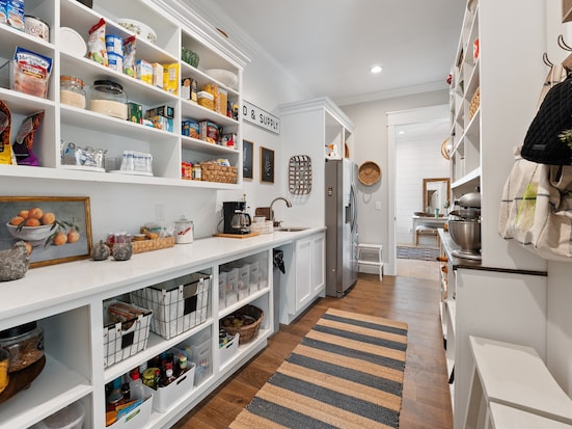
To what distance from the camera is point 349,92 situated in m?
4.46

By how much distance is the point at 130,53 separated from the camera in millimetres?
1482

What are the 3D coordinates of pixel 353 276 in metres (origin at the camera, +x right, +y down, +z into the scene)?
(0.90, 0.84, 3.85)

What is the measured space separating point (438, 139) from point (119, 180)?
25.0 feet

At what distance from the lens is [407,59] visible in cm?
346

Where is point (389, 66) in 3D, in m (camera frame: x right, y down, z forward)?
(1.31, -1.88, 3.63)

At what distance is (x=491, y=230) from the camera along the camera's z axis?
1347 millimetres

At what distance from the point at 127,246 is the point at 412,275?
428 centimetres

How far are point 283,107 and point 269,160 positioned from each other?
2.41 feet

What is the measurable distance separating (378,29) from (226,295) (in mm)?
2875

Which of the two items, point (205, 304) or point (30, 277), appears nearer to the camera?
point (30, 277)

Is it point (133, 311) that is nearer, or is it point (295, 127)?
point (133, 311)

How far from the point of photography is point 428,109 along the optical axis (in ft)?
13.7

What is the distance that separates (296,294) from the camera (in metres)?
2.68

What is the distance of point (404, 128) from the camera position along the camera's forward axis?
6.43m

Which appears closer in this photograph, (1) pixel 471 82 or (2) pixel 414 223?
(1) pixel 471 82

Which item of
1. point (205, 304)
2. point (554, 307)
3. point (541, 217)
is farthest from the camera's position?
point (205, 304)

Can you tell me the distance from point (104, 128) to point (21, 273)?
2.77 ft

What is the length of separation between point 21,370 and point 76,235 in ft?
2.08

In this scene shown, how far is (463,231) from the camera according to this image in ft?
5.11

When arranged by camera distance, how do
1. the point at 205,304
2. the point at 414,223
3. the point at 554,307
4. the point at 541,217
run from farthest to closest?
the point at 414,223
the point at 205,304
the point at 554,307
the point at 541,217

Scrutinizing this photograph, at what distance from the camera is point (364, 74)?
382 centimetres

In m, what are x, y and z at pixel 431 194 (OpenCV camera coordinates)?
(3.71, -0.51, 7.37)
